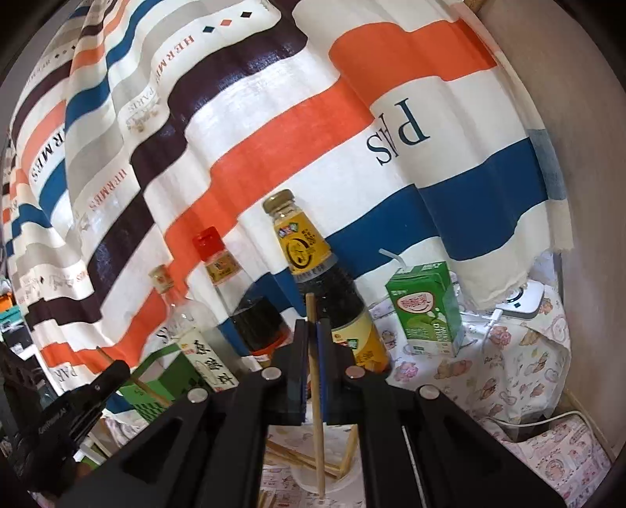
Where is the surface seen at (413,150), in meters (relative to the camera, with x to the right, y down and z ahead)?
(0.074, -0.083, 0.150)

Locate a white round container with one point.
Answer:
[331, 483]

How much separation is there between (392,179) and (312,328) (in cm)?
19.4

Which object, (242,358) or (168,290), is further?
(242,358)

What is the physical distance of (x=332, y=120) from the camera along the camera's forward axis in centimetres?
22.4

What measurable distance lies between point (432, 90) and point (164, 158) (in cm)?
32.3

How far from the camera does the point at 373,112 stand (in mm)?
159

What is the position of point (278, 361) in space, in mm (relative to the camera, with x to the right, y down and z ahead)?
(-13, 40, 92)

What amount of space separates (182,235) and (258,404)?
0.278 meters

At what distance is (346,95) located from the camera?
20.9 centimetres

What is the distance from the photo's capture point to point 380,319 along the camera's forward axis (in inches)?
13.78

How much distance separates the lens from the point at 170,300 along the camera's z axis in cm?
29.5

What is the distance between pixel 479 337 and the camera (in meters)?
0.224

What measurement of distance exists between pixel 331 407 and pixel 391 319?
29.7 cm

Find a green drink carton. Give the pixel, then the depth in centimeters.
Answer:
(425,309), 23.3 centimeters

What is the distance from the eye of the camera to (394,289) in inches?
9.80

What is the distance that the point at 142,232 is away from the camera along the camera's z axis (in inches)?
12.90

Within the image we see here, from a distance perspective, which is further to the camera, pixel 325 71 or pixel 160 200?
pixel 160 200

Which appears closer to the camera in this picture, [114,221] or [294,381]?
[294,381]
